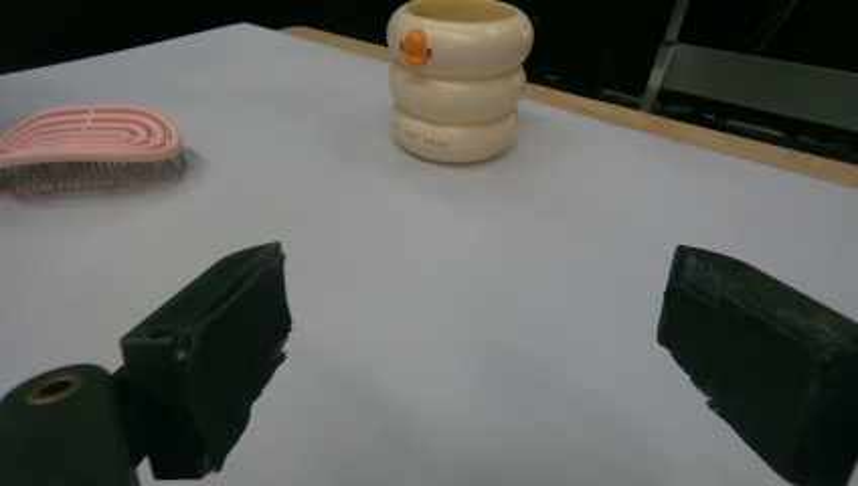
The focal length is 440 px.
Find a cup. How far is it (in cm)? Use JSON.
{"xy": [460, 84], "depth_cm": 29.2}
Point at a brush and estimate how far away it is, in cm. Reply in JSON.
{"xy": [90, 142], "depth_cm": 28.2}
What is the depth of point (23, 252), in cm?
24.8
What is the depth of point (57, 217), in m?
0.273
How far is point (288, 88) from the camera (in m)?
0.448
